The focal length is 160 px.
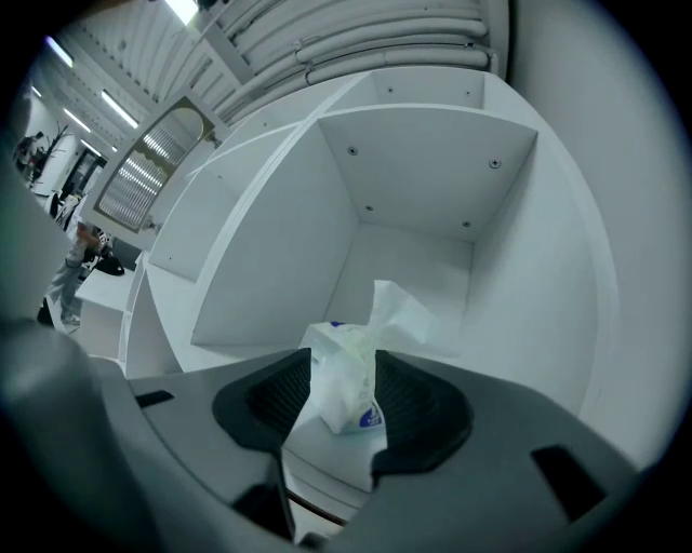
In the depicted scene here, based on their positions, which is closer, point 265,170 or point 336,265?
point 265,170

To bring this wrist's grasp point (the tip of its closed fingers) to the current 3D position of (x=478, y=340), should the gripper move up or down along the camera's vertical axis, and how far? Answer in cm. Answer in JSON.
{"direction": "down", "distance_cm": 3.6}

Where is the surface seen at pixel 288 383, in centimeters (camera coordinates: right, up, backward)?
(-2.7, -5.5, -6.9)

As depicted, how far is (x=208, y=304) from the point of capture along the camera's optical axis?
0.118 metres

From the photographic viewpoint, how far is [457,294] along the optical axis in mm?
265

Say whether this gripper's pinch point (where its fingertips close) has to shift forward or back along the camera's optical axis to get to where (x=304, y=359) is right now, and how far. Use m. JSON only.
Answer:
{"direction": "back", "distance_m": 0.018}

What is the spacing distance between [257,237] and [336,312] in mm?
230

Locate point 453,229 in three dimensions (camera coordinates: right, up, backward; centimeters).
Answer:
(21.1, 8.1, -27.1)

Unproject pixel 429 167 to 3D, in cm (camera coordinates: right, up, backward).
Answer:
(11.7, 14.0, -18.2)

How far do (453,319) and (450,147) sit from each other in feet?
0.880

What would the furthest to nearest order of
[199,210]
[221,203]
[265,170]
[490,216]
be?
1. [221,203]
2. [199,210]
3. [490,216]
4. [265,170]

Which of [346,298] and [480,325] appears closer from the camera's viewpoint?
[480,325]

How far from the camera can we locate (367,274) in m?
0.338

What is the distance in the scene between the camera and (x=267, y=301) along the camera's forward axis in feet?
0.607

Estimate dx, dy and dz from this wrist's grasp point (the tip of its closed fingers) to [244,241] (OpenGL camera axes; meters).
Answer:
(-0.085, 0.082, -0.033)

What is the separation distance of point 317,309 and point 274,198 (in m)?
0.210

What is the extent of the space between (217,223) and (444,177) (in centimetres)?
59.3

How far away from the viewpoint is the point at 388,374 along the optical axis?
0.076m

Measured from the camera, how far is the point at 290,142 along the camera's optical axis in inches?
6.37

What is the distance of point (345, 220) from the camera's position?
317 mm

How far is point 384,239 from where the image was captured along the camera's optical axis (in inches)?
13.75

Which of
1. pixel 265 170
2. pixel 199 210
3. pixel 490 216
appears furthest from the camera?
pixel 199 210

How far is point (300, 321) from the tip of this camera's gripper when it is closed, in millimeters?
168

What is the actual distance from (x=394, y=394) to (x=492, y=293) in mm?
193

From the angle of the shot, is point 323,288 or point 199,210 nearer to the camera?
point 323,288

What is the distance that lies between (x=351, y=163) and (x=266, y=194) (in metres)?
0.150

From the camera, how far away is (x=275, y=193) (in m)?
0.155
